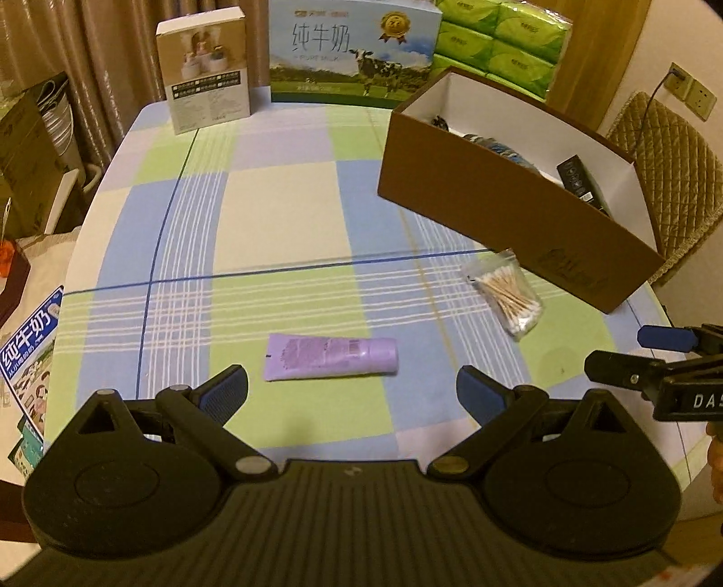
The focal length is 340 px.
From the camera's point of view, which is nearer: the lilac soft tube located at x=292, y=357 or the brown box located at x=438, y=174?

I'd say the lilac soft tube.

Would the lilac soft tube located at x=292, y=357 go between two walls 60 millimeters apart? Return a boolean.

True

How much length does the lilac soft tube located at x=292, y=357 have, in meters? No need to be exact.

Around 0.11 meters, longest side.

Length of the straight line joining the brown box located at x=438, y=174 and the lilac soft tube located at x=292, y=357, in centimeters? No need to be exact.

About 24 centimeters apart.

